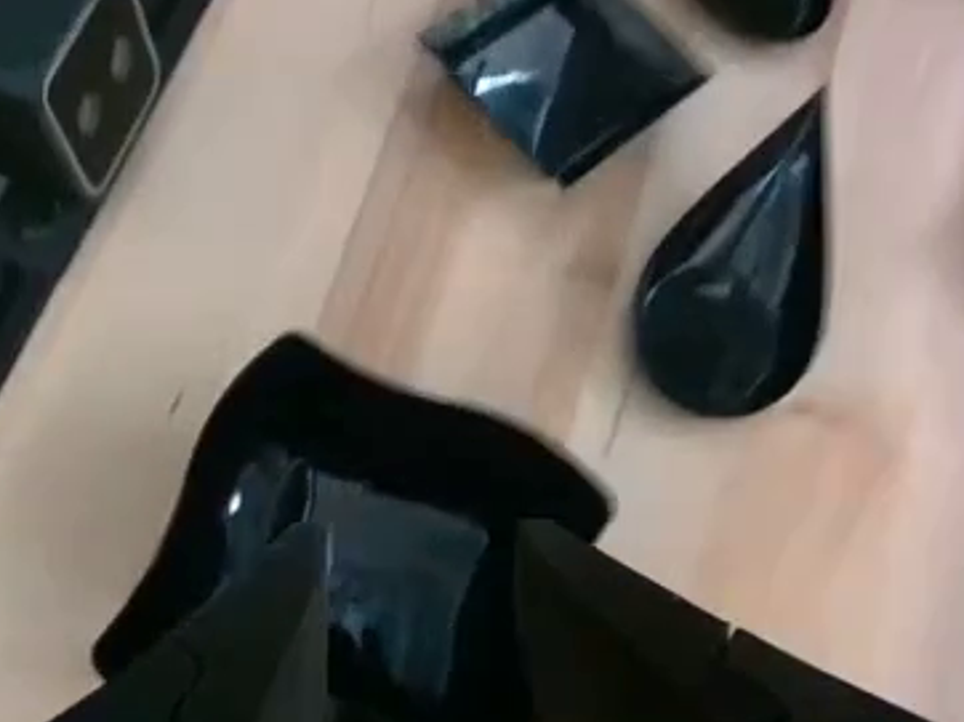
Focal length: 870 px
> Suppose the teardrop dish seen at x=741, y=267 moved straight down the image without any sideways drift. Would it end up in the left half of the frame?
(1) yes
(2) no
(2) no
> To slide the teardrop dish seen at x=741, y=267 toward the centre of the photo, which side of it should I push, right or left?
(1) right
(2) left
(1) right
